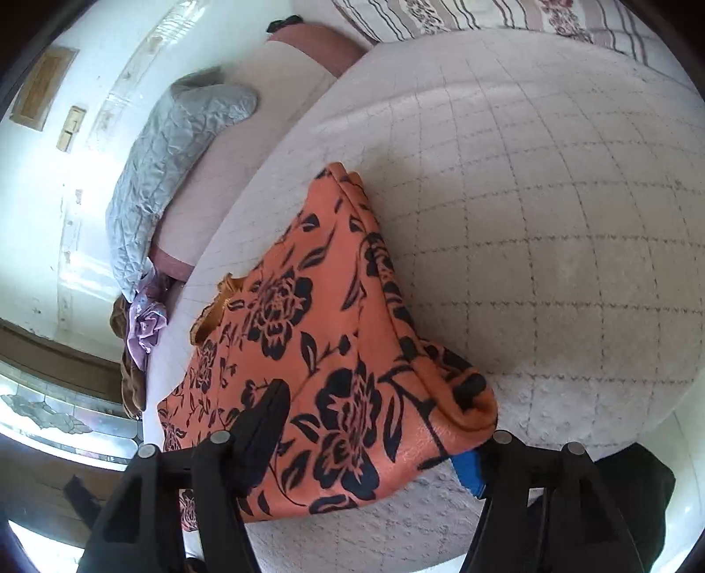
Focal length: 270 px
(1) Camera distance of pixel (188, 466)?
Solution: 6.1 centimeters
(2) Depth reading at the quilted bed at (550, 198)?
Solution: 11.8 centimeters
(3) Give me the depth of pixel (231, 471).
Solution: 6.3 centimeters
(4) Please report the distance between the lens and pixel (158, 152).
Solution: 40.0 centimeters
